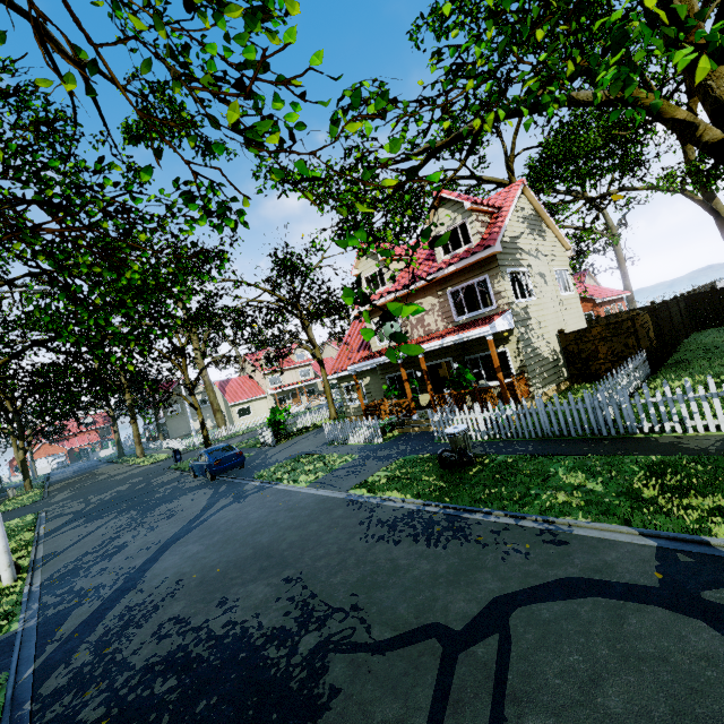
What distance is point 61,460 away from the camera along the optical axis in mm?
67125

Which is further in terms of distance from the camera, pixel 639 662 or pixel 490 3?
pixel 639 662

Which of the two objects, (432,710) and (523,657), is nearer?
(432,710)

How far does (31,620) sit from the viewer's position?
774 cm

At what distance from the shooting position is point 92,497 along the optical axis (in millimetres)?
22531

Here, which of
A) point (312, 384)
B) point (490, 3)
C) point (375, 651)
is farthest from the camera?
point (312, 384)

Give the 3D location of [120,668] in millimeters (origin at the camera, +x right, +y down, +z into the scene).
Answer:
(-3557, 4507, 5332)

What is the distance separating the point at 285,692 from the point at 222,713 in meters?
0.73

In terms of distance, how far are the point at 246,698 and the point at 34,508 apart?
96.7 feet

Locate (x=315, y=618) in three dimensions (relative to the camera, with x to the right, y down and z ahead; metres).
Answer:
(-0.68, 3.73, 5.27)

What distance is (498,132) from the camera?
3011 cm

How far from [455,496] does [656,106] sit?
24.4 ft

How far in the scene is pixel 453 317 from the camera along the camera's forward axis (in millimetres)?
15836

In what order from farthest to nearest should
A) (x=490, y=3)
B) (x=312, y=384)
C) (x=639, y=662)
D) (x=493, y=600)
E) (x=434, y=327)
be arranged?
(x=312, y=384), (x=434, y=327), (x=493, y=600), (x=639, y=662), (x=490, y=3)

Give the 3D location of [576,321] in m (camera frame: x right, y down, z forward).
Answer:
(10.84, -2.03, 18.30)

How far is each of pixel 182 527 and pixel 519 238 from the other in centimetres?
1691

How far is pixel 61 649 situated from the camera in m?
6.26

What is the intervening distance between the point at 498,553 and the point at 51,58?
13.2 metres

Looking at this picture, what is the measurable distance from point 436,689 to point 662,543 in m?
3.69

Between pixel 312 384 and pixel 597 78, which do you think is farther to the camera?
pixel 312 384

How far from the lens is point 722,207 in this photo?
59.7 ft

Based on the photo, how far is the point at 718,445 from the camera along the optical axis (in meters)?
7.03

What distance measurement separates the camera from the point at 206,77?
1.63 metres
